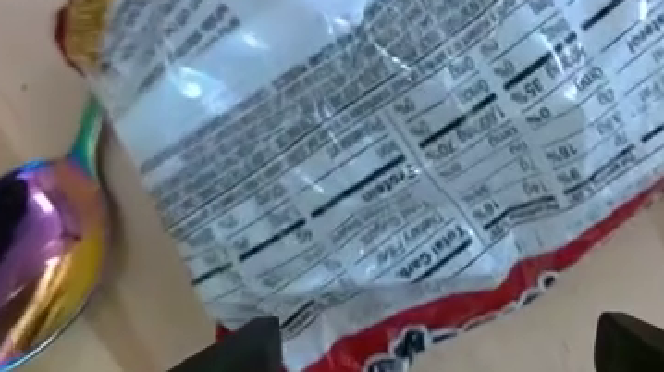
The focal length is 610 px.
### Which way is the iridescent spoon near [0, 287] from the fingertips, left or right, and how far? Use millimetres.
Left by 98 mm

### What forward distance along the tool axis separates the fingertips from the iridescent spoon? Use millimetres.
25 mm

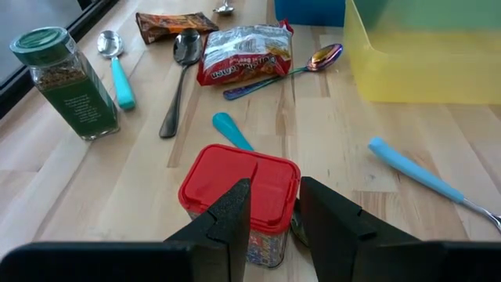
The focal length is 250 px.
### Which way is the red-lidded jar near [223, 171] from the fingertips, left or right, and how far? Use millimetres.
Left by 28 mm

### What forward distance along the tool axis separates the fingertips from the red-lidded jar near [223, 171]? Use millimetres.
39 mm

